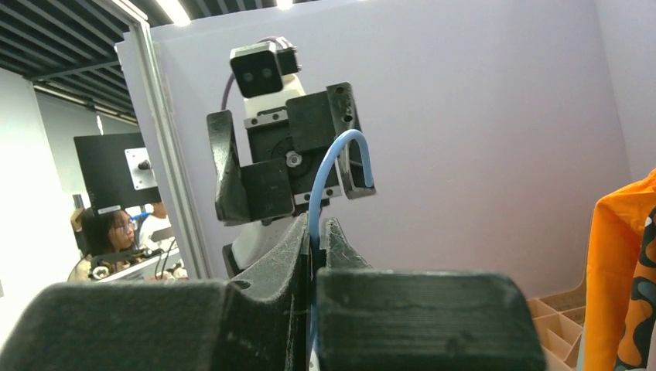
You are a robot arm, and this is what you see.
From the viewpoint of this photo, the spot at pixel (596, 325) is 0.40 m away.
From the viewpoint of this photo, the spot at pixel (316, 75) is 0.77 m away.
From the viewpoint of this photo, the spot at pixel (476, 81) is 0.77 m away.
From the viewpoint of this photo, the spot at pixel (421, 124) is 0.77 m away.
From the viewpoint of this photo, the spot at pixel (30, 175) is 2.96 m away.
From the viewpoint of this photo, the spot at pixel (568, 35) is 0.76 m away.
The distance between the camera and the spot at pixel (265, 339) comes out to 0.05 m.
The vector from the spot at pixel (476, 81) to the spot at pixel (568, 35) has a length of 0.23 m.
